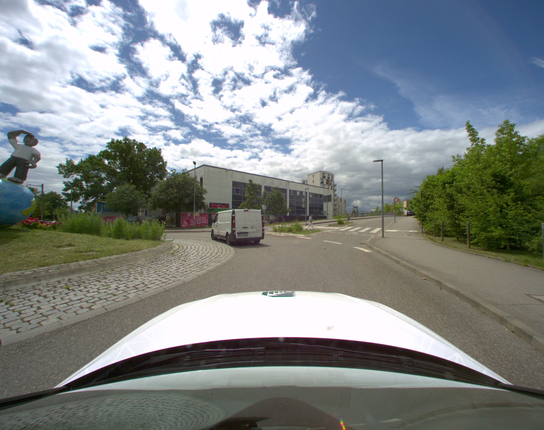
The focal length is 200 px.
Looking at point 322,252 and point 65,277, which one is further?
point 322,252

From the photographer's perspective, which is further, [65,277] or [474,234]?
[474,234]

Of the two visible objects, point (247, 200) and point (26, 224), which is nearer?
point (26, 224)

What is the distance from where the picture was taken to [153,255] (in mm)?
6946

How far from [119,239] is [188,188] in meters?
18.2

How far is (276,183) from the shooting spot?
152 ft

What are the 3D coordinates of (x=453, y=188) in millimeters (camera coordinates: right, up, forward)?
(8482, 1214, 9726)

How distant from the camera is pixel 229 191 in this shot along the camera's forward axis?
37873mm

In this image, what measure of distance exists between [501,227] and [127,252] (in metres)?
13.3

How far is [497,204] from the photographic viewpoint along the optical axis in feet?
24.9

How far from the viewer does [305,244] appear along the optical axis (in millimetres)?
10932

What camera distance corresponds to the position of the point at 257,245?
10.7 metres

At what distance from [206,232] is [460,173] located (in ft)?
68.2

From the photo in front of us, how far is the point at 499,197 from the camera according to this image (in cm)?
820

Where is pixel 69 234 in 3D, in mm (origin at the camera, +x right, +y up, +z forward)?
(-8597, -836, 8488)

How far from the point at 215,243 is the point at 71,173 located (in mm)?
38642

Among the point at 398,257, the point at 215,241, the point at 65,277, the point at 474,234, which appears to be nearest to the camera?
the point at 65,277

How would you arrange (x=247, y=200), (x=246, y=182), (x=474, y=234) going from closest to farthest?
1. (x=474, y=234)
2. (x=247, y=200)
3. (x=246, y=182)

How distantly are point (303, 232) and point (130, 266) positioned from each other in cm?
1285

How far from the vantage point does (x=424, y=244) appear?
947 centimetres

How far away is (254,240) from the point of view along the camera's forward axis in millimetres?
10712

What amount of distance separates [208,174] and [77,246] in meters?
29.3

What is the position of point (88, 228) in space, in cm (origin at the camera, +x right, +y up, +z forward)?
(-902, -69, 982)
